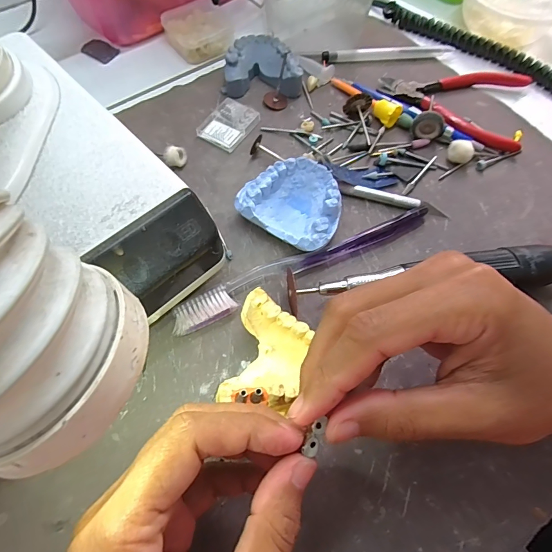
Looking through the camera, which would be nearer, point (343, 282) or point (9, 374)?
point (9, 374)

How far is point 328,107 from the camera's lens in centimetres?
31.9

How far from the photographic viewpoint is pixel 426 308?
132mm

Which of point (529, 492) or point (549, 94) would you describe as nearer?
point (529, 492)

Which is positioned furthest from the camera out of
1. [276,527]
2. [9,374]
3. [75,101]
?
[75,101]

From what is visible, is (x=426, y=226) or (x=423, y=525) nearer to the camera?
(x=423, y=525)

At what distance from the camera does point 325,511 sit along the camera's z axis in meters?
0.190

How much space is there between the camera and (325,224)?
23.7 cm

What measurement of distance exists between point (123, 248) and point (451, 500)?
21.4 cm

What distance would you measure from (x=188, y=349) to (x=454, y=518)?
0.170 metres

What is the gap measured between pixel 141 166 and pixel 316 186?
11.7 centimetres

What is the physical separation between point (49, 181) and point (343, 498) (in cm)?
22.6

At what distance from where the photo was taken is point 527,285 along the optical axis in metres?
0.229

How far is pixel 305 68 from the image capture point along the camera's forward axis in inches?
12.98

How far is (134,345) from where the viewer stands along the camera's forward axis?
10.9 centimetres

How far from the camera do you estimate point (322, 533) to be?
0.612 ft

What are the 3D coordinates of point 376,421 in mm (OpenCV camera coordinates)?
(38, 55, 140)

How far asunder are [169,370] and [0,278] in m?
0.151

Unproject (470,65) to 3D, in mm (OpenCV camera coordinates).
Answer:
(188, -203, 357)

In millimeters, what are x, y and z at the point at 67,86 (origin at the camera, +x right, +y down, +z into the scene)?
(-127, -116, 227)

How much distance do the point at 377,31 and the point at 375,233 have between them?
0.251m

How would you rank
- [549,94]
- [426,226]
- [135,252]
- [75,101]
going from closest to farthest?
[135,252] < [75,101] < [426,226] < [549,94]

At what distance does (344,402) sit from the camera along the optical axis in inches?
5.59
